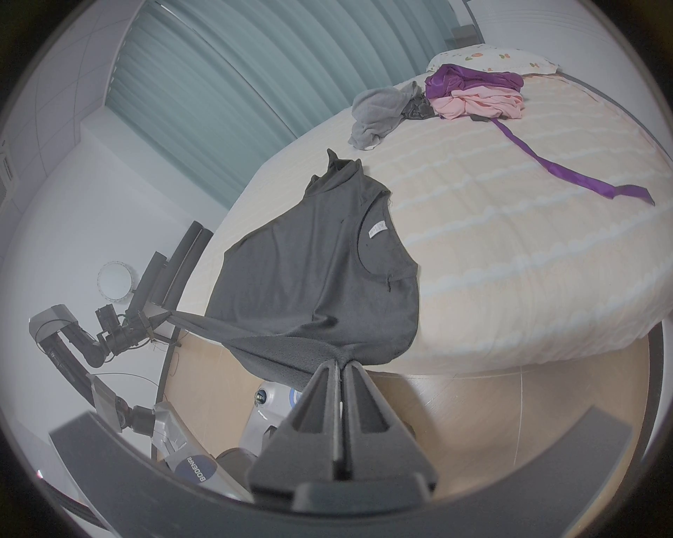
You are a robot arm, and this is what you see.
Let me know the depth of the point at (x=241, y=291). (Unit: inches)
The point at (x=241, y=291) lies at roughly 16.6 in from the camera.

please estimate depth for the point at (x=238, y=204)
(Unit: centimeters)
The point at (x=238, y=204) appears at a camera distance of 105.0 cm.

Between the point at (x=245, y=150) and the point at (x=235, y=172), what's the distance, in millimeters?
The Euclidean distance from the point at (x=245, y=150) to the point at (x=235, y=172) measures 375 mm.

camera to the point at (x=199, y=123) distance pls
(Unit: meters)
The estimated depth of the point at (x=199, y=123) from the camera is 1.295 m.

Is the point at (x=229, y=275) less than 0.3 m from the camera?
nope

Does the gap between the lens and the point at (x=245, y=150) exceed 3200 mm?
nope

